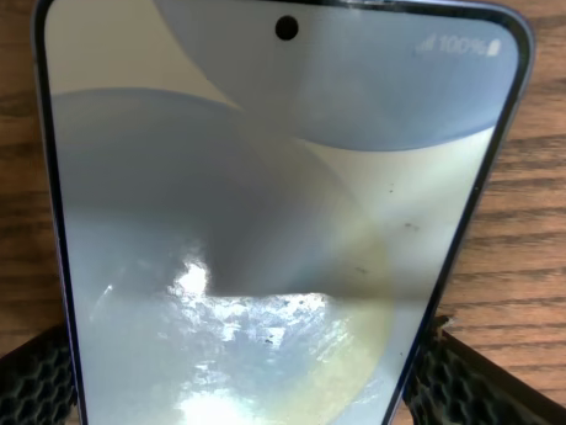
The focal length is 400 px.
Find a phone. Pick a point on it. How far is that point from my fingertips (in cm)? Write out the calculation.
Where the fingertips would meet: at (223, 345), depth ≈ 9.5 cm
Phone: at (277, 117), depth ≈ 6.4 cm
Ahead = object depth - fingertip depth = 6.4 - 9.5 = -3.1 cm
Right of the fingertips ≈ 0.9 cm
Down from the fingertips ≈ -4.7 cm
Straight-line distance = √(ahead² + right² + down²) = √((-3.1)² + 0.9² + (-4.7)²) = 5.7 cm
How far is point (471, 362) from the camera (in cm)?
7.6
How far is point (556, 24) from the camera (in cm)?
6.6
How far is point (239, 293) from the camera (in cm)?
7.9
